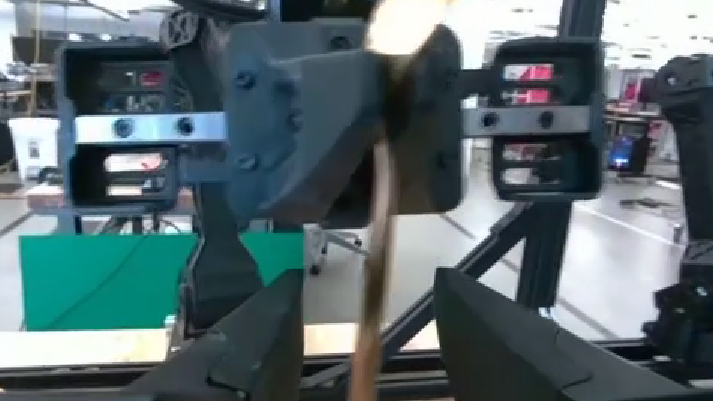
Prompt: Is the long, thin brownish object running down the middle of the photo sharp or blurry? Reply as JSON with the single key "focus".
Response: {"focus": "blurry"}

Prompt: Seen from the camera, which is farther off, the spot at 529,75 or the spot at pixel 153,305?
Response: The more distant is the spot at pixel 153,305.

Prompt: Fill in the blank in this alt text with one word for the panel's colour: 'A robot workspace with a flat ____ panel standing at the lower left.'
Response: Green

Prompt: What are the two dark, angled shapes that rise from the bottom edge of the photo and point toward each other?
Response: Gripper fingers

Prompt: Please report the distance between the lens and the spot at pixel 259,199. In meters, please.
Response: Roughly 0.141 m.

